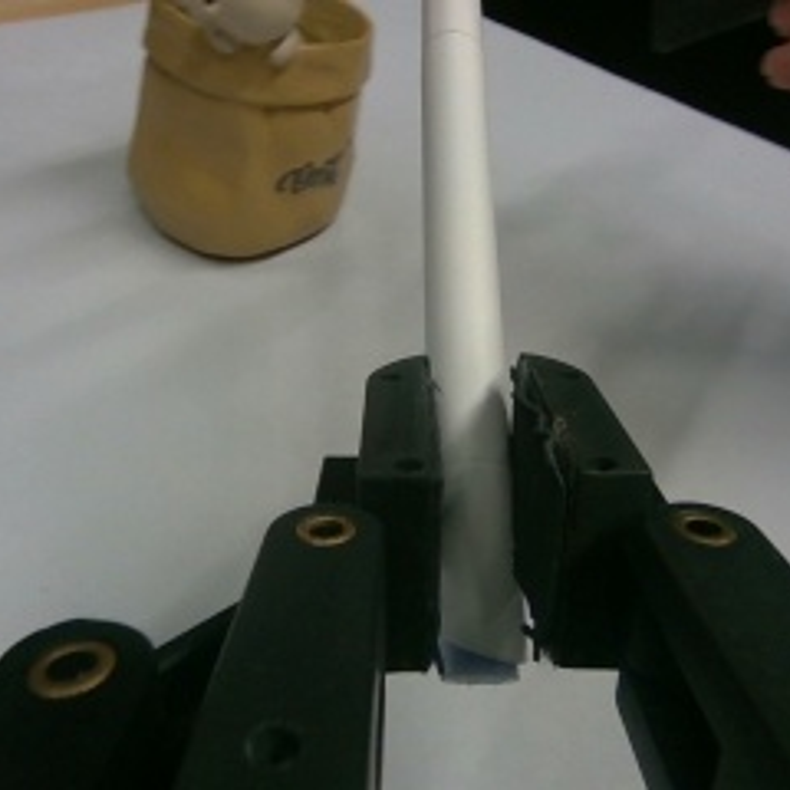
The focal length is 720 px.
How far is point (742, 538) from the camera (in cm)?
7.0
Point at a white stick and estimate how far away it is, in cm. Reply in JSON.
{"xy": [478, 594], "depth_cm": 8.7}
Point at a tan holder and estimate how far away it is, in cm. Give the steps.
Position in the image: (248, 123)
Opposite edges: (139, 109), (351, 138)
Apparent size = √((351 − 139)² + (138 − 109)²) = 214 px
Physical size ≈ 7.3 cm
Depth = focal length × physical size ÷ apparent size = 720 × 7.3 ÷ 214 = 24.6 cm
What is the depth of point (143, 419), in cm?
20.5
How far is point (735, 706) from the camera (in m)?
0.052
